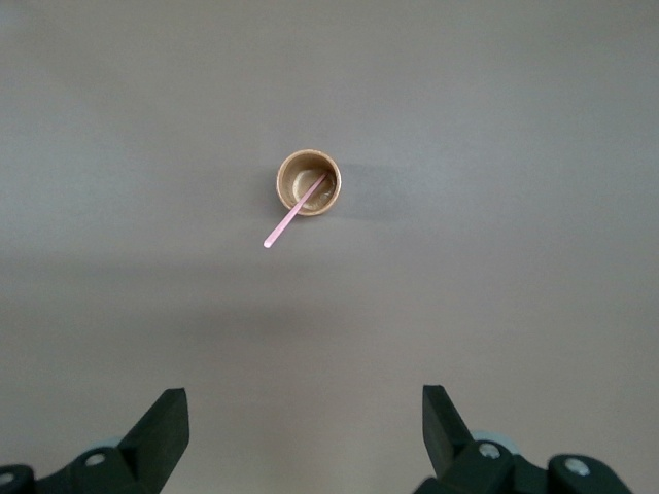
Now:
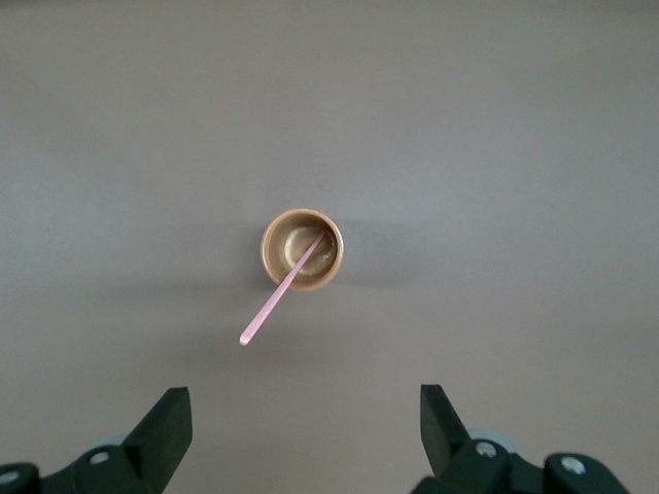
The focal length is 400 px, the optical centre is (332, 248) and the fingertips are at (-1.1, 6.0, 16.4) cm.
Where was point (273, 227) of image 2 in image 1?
[285, 165]
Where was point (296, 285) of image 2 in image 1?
[300, 217]
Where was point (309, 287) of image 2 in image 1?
[313, 214]
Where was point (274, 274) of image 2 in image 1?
[286, 202]
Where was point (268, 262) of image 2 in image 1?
[281, 193]
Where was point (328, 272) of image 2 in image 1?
[328, 204]
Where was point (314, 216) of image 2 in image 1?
[318, 156]
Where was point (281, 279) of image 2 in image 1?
[291, 209]
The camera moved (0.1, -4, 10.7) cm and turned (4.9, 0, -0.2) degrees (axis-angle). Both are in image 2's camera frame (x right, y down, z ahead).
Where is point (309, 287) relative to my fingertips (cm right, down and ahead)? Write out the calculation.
In image 1: (313, 214)
Lens distortion: small
Corrected for the turn = (313, 214) rotated by (-4.9, 0, 0.2) degrees = (313, 248)
Shift in y = 248 - 287 = -39 px
Pixels from centre = 248 - 248 = 0 px
Depth = (focal length × move down - pixels from centre × move ahead) / shift = (400 × (-4) - 0 × 10.7) / (-39) = (-1600 - 0) / (-39) = -1600 / (-39) = 41.0 cm
Right of the camera = (x - centre x) × depth / focal length = (309 - 332) × 41.0 / 400 = -2.4 cm
Down from the camera = (y - centre y) × depth / focal length = (287 - 248) × 41.0 / 400 = 4.0 cm
Offset = (right, down, depth) - fingertips = (-2.4, 4.0, 41.0) - (-1.1, 6.0, 16.4) = (-1.3, -2.0, 24.6) cm
Is that point where the fingertips would close? no
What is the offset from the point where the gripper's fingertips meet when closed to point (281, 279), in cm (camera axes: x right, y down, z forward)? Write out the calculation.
In image 1: (291, 209)
Lens distortion: small
Corrected for the turn = (291, 209) rotated by (-4.9, 0, 0.2) degrees = (291, 243)
Shift in y = 243 - 279 = -36 px
Pixels from centre = 243 - 248 = -5 px
Depth = (focal length × move down - pixels from centre × move ahead) / shift = (400 × (-4) - (-5) × 10.7) / (-36) = (-1600 - (-53.5)) / (-36) = -1546.5 / (-36) = 43.0 cm
Right of the camera = (x - centre x) × depth / focal length = (281 - 332) × 43.0 / 400 = -5.5 cm
Down from the camera = (y - centre y) × depth / focal length = (279 - 248) × 43.0 / 400 = 3.3 cm
Offset = (right, down, depth) - fingertips = (-5.5, 3.3, 43.0) - (-1.1, 6.0, 16.4) = (-4.4, -2.7, 26.6) cm
Is that point where the fingertips would close? no
